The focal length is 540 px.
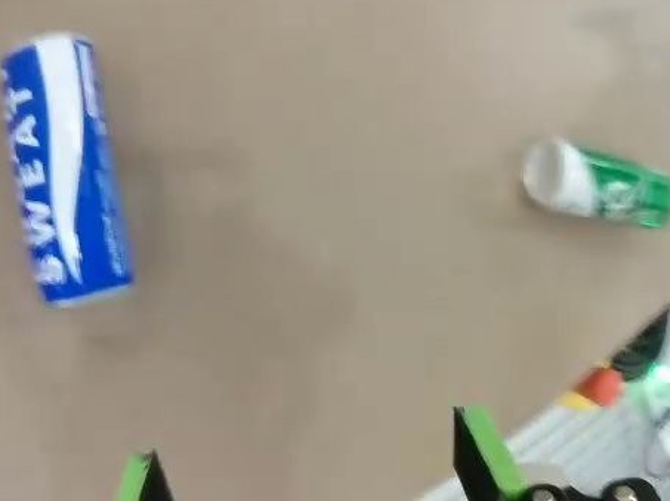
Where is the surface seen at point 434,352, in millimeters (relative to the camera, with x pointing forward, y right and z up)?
(362, 69, -70)

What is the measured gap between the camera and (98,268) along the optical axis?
9.48 inches

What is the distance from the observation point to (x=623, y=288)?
424 mm

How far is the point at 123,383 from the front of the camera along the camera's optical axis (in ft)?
0.97

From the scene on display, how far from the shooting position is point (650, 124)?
0.43 meters

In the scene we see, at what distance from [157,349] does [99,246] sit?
0.280ft

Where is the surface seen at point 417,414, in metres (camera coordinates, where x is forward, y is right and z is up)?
(0.361, 0.060, -0.114)

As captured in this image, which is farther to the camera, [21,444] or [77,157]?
[21,444]

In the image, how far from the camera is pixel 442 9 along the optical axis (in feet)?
1.15

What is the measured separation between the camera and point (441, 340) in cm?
36.3

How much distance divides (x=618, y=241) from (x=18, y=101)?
0.45 m

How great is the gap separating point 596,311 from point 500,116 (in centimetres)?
18.3

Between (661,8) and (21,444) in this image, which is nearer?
(21,444)

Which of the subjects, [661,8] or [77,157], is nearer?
[77,157]

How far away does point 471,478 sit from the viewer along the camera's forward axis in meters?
0.12

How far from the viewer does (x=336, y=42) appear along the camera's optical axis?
325mm

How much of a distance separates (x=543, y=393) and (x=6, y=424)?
0.39 meters

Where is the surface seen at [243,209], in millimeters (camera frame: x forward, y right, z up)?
(312, -54, 25)

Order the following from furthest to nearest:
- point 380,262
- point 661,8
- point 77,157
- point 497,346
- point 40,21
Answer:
1. point 661,8
2. point 497,346
3. point 380,262
4. point 40,21
5. point 77,157

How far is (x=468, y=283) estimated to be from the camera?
1.205 ft

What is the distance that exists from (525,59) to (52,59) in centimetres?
32.5

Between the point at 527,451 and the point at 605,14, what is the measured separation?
0.46 meters

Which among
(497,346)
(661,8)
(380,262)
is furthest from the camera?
(661,8)
